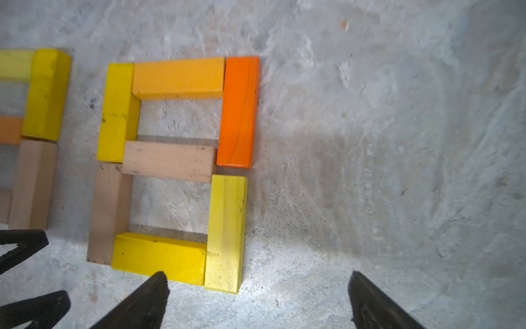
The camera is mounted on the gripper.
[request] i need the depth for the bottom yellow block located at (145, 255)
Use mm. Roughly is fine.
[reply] 168 mm
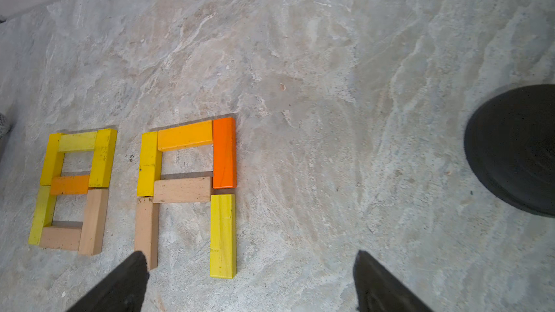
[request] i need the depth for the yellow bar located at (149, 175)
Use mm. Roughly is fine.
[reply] 331 mm
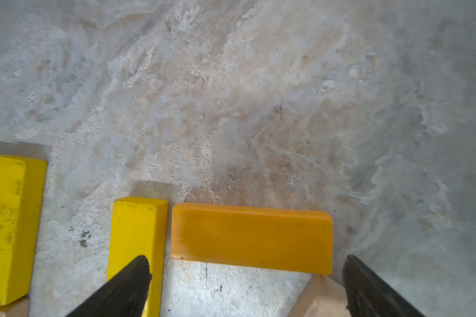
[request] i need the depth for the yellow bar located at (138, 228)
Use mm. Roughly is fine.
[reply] 120 mm
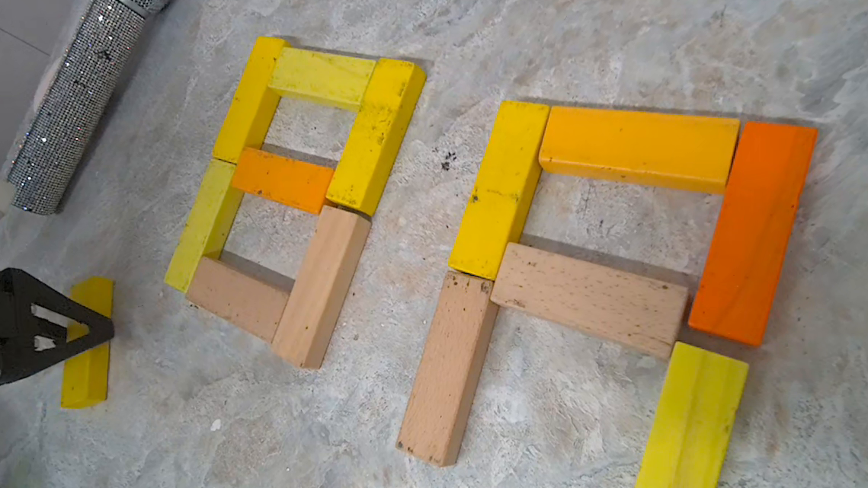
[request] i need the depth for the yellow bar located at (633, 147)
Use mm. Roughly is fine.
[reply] 249 mm
